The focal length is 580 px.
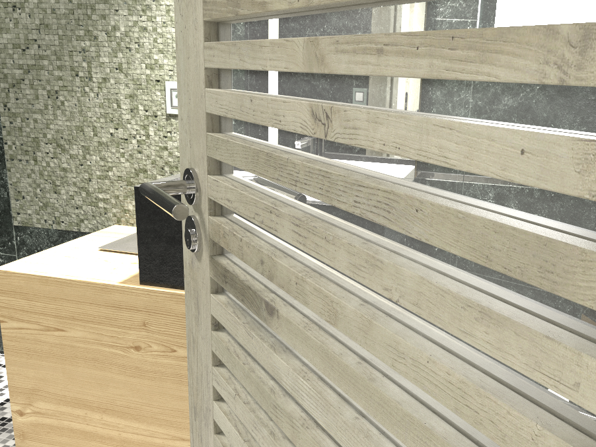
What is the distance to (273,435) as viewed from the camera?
0.81m

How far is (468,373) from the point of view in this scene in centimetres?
45

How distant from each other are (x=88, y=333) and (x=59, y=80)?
3.81 feet

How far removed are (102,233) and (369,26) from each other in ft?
7.20

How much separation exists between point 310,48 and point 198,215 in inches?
18.0

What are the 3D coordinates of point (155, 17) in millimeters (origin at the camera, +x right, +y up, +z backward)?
(-552, 813, -2394)

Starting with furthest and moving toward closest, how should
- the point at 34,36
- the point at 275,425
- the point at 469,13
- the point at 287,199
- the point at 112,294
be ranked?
the point at 34,36, the point at 112,294, the point at 275,425, the point at 287,199, the point at 469,13

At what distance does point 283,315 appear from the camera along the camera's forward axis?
729mm

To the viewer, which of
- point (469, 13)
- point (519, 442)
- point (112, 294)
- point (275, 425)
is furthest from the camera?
point (112, 294)

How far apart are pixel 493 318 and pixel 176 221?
5.06 feet

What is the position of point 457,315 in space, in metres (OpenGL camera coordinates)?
(0.12, -0.07, -0.44)

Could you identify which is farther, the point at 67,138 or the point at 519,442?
the point at 67,138

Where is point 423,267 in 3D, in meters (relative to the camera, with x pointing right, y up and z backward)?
(0.11, -0.04, -0.50)

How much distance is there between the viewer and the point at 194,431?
1152mm

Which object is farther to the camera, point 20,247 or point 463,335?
point 20,247

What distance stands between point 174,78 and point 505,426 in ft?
7.37

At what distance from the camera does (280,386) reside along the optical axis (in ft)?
2.67

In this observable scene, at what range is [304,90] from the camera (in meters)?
0.66

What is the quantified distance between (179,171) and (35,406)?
1.02 metres

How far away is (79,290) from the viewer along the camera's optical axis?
2.01 m

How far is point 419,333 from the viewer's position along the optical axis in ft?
1.70

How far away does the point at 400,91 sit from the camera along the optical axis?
0.51 meters
